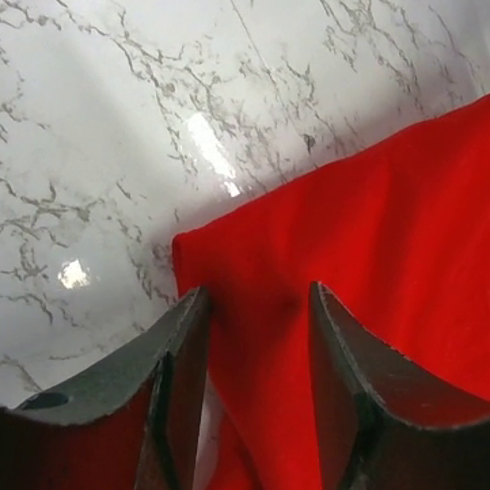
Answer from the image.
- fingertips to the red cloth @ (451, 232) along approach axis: 4.3 cm.
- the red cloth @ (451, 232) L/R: Right.
